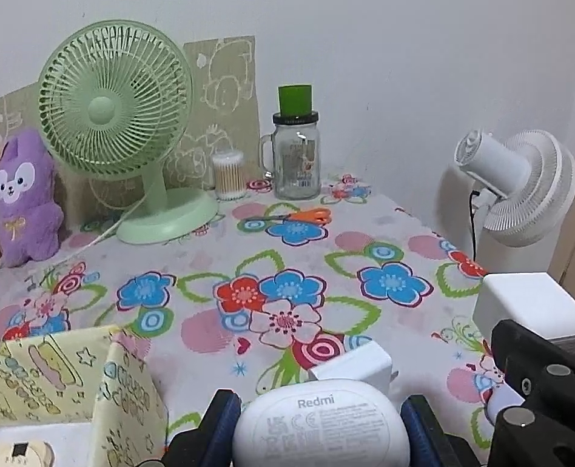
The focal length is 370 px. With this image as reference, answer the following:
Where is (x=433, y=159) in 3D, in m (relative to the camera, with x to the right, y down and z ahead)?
(0.343, -0.188, 0.841)

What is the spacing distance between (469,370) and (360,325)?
0.112m

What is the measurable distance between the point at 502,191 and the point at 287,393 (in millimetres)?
785

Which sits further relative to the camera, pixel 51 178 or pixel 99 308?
pixel 51 178

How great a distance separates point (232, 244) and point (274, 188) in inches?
6.57

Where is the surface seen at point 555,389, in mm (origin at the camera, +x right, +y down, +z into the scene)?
(63, 34, 65)

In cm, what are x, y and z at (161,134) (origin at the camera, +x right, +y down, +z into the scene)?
(-15.7, -12.8, 43.9)

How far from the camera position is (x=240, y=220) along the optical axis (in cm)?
56.3

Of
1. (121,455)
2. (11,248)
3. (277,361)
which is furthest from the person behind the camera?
(11,248)

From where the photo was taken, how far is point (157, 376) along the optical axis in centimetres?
30.1

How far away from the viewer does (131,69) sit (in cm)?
38.5

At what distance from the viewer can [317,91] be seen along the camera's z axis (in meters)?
0.690

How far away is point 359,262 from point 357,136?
1.330 ft

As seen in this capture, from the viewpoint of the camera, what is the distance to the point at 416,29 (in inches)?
26.78

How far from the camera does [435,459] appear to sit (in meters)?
0.070

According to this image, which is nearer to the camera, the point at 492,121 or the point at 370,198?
the point at 370,198

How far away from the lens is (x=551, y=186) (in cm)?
61.3

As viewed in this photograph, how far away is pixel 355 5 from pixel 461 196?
0.560 m

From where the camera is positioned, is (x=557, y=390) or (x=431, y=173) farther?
(x=431, y=173)

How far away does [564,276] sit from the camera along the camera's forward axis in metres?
1.092

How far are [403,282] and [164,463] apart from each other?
363 millimetres

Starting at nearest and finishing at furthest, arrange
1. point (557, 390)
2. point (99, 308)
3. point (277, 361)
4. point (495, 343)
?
1. point (557, 390)
2. point (495, 343)
3. point (277, 361)
4. point (99, 308)

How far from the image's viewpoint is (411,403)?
0.326 feet
